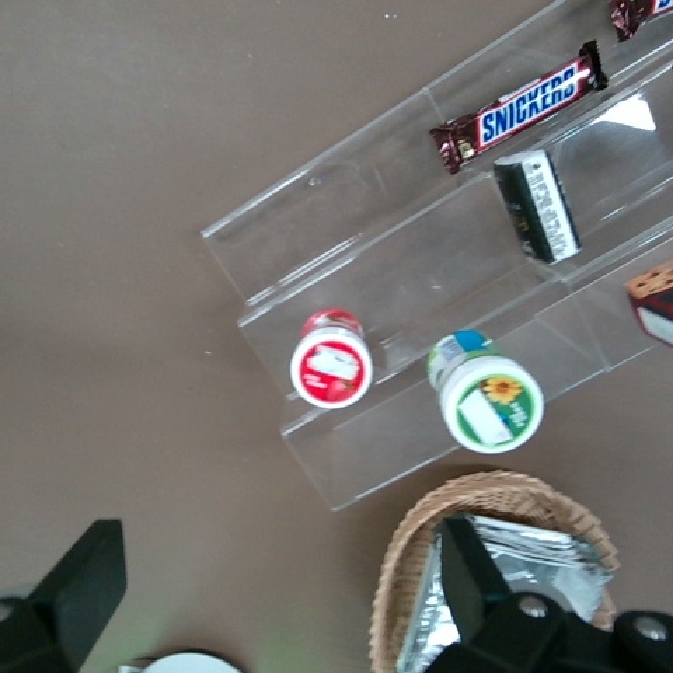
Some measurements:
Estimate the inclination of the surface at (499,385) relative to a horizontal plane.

9 deg

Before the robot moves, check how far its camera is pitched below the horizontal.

75 deg

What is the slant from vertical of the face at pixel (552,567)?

65 deg

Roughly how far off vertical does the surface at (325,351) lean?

86 deg

